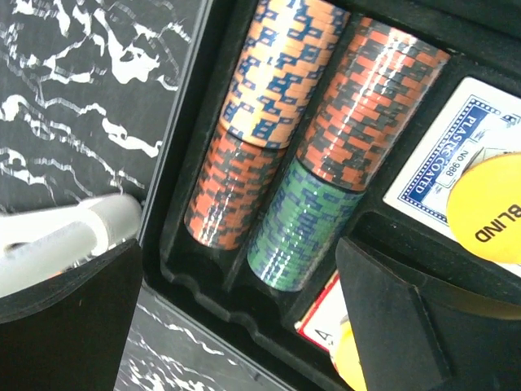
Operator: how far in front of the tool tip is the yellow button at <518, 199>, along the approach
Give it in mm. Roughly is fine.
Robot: 6
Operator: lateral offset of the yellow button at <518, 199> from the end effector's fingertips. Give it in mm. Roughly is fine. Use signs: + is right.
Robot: 111
